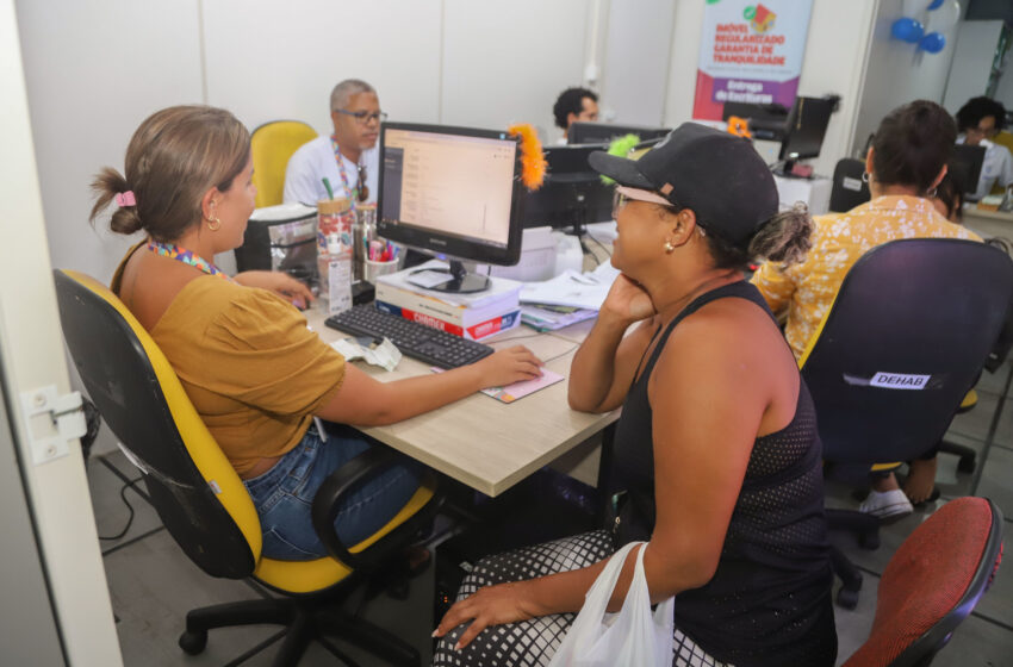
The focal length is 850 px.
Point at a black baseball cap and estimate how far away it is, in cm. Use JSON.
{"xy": [703, 178], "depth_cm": 124.1}
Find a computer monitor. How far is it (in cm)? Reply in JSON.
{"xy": [452, 195], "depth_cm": 184.2}
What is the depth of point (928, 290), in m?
1.688
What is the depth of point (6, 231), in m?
0.947
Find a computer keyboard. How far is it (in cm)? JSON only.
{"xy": [410, 336], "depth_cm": 174.0}
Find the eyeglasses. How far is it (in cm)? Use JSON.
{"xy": [627, 199], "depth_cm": 133.3}
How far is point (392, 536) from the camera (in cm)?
156.6
